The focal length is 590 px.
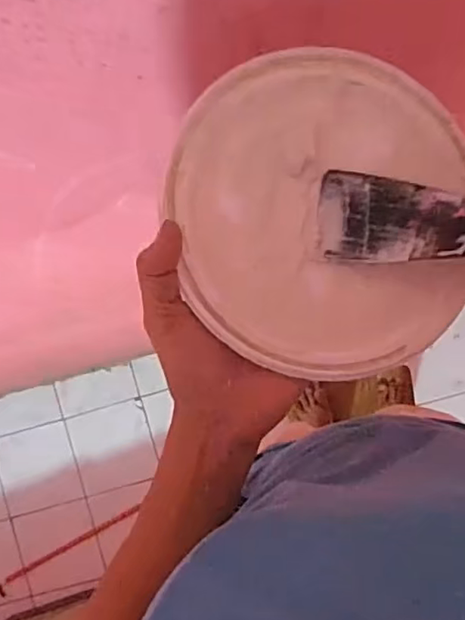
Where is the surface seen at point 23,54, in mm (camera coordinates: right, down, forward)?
(-118, -144, 361)

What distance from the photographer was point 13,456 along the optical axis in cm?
248.5

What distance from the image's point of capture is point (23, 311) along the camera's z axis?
7.104 feet

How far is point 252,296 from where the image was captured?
0.319 metres

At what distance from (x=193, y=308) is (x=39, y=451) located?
2435 millimetres

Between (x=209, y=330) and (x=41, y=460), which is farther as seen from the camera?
(x=41, y=460)

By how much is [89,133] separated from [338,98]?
0.215 metres

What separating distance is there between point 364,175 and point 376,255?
0.045m

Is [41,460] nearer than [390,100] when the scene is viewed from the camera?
No

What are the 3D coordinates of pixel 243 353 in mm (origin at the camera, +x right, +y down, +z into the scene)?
(7, 25, 312)

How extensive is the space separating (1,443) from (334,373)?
245.3 centimetres

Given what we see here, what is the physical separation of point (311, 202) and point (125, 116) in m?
0.193

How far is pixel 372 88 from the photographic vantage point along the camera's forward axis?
33.8 cm

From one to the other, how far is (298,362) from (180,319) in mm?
67

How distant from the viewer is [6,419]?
244.0 cm

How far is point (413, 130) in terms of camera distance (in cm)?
34.1

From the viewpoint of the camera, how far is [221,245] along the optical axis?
321mm

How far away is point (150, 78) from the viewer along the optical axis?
414 mm

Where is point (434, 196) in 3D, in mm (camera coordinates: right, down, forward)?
(108, -58, 312)

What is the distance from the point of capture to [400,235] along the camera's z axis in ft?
1.025
